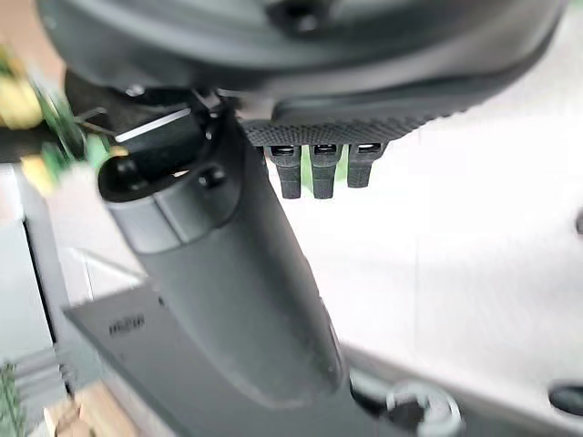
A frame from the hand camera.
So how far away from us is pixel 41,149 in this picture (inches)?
approximately 8.0 inches
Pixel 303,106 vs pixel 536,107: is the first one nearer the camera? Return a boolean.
true
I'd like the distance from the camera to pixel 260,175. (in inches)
approximately 2.5 inches
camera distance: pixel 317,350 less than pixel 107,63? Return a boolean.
false
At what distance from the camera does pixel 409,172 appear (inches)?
approximately 20.7 inches
